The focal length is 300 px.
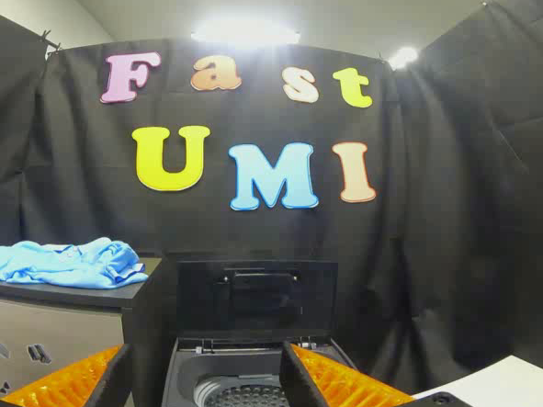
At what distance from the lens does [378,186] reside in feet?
4.131

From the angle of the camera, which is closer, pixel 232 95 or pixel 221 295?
pixel 221 295

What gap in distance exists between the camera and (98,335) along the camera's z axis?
319mm

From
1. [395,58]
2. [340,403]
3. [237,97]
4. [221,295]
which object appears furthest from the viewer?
[395,58]

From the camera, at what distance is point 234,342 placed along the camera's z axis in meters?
0.623

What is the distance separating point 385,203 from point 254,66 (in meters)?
0.910

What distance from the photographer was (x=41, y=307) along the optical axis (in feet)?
0.991

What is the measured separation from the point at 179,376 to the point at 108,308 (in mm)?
291

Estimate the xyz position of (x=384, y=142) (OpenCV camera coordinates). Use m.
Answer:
(0.526, -0.323, 1.295)

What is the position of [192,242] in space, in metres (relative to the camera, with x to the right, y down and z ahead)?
(-0.297, 0.167, 1.102)

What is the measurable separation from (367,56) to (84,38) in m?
2.271

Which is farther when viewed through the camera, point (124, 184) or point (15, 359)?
point (124, 184)

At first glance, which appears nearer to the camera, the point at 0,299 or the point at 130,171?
the point at 0,299

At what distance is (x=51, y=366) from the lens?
304 millimetres

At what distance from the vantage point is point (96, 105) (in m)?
1.065

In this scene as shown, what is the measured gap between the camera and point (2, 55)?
0.708 meters

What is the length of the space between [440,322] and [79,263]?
3.931ft

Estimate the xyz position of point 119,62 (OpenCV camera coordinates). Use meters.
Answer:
(-0.656, -0.781, 1.132)

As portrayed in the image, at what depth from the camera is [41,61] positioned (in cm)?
96.5

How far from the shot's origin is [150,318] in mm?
447

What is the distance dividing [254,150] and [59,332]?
1.022m

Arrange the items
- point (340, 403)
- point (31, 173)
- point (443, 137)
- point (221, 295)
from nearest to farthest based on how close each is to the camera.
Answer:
point (340, 403), point (221, 295), point (31, 173), point (443, 137)

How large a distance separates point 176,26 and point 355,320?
10.618 feet
